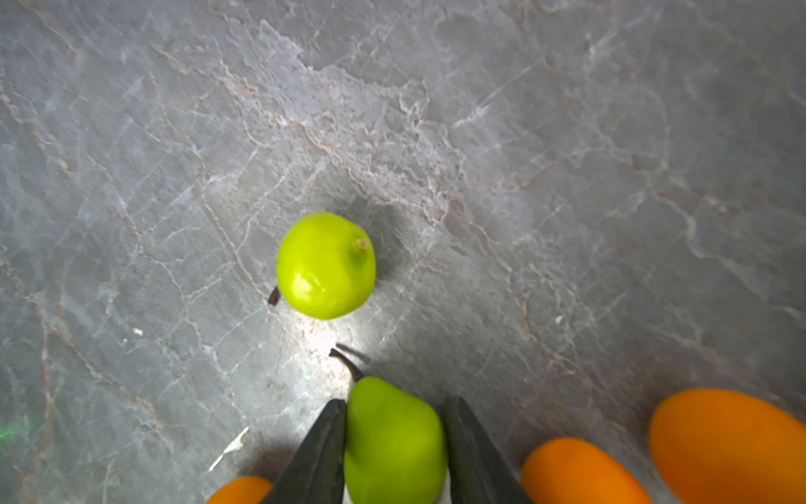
- The gripper needs to line up with the pear; what side-to-side move does that take? Report lengths in m.
- left by 0.001 m
